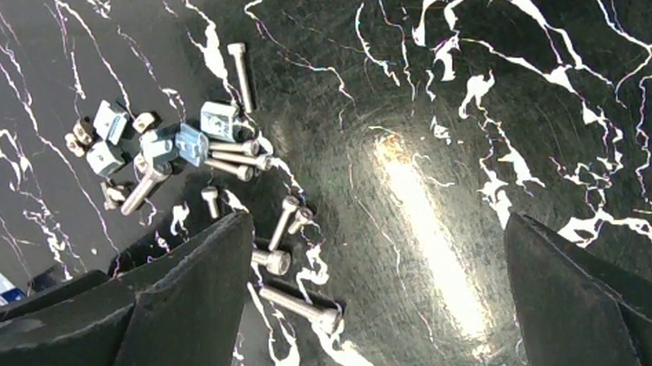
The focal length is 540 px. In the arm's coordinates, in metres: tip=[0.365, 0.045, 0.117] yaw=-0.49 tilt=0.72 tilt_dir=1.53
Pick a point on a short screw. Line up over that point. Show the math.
Short screw: pixel (210, 193)
Going straight down, the gripper lands at: (463, 149)
Gap right in the picture ≈ -0.138 m
Gap up in the picture ≈ -0.034 m
Picture right, in the arm's axes = (cos(yaw), sin(yaw)) = (cos(-0.49), sin(-0.49)) = (0.882, -0.471)
Picture up, in the arm's axes = (-sin(yaw), cos(yaw)) = (0.471, 0.882)
Move = gap right · picture right + gap up · picture up = -0.138 · (0.882, -0.471) + (-0.034) · (0.471, 0.882) = (-0.138, 0.035) m
Target = tip + move = (0.365, 0.045) + (-0.138, 0.035) = (0.227, 0.080) m
Distance to move = √((-0.138)² + 0.035²) = 0.142 m
Already lined up (within 0.02 m)? 0.142 ≥ 0.02, so no
